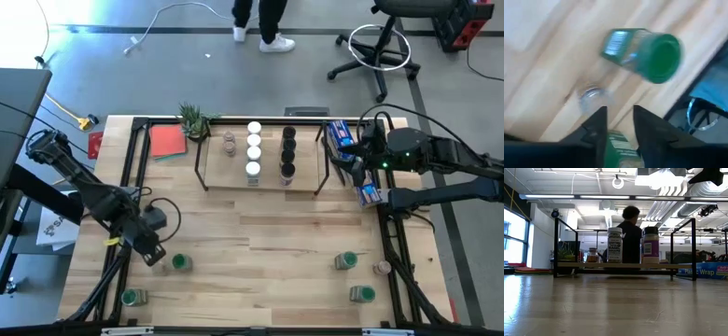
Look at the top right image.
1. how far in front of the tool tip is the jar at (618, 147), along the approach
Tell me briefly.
To be level with the jar at (618, 147), the gripper must still advance 3.6 inches.
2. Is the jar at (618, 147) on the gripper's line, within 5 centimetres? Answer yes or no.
no
